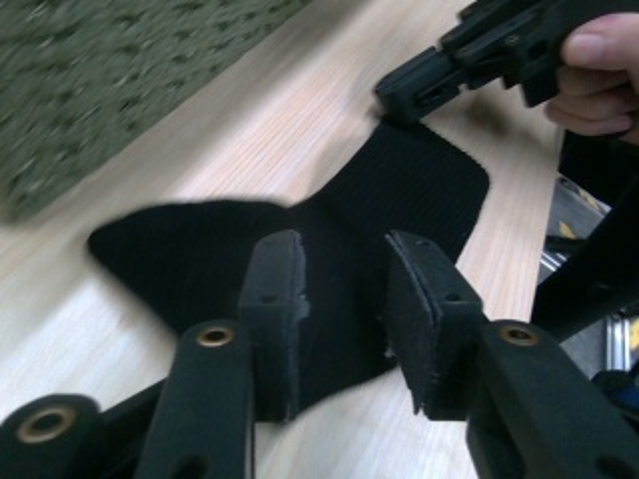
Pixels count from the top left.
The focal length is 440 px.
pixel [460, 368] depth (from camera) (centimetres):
7.9
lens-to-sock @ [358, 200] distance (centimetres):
20.6
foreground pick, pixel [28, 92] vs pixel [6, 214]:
pixel [28, 92]
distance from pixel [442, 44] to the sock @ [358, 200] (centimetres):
9.9
